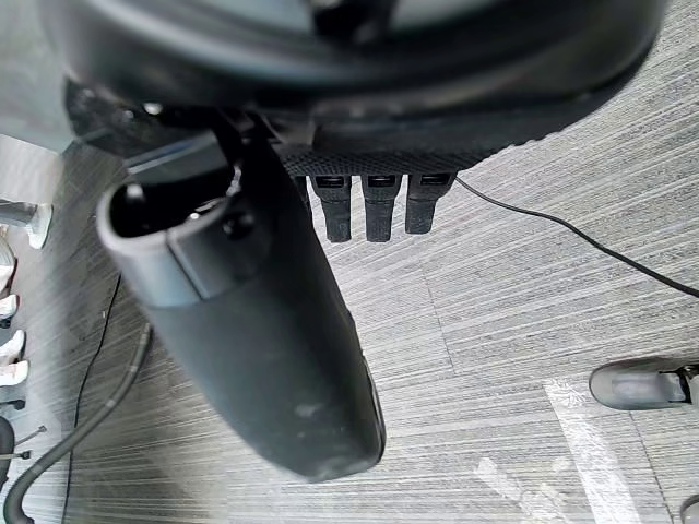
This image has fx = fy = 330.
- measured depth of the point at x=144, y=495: 47 inches
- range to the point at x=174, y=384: 46 inches
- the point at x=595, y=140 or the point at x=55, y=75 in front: the point at x=595, y=140
